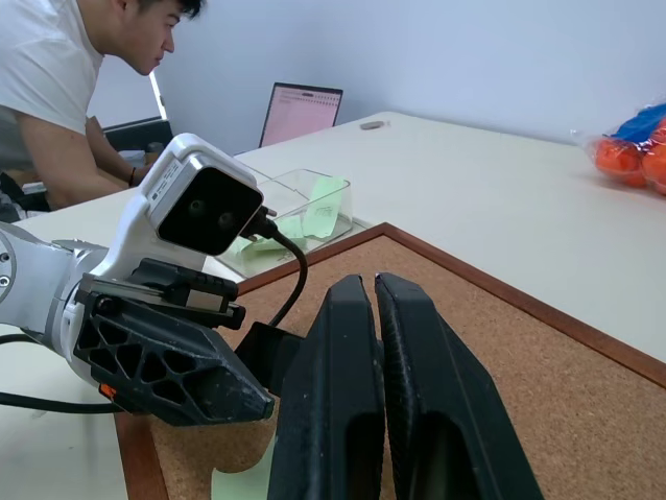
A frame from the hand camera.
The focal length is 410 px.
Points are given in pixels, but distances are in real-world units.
The straight-line distance between the point at (38, 56) and the point at (193, 307) is 87.0 cm.
The straight-line distance between the point at (398, 299) and the point at (177, 199) is 13.0 cm.
The straight-line distance between the point at (19, 301) and the point at (29, 70) is 80.1 cm.
In this image, the depth of the point at (108, 294) is roughly 17.0 cm.
Looking through the camera, the point at (38, 56) is about 77.8 cm away.
The range from the camera to the point at (19, 301) is 20.7 cm.
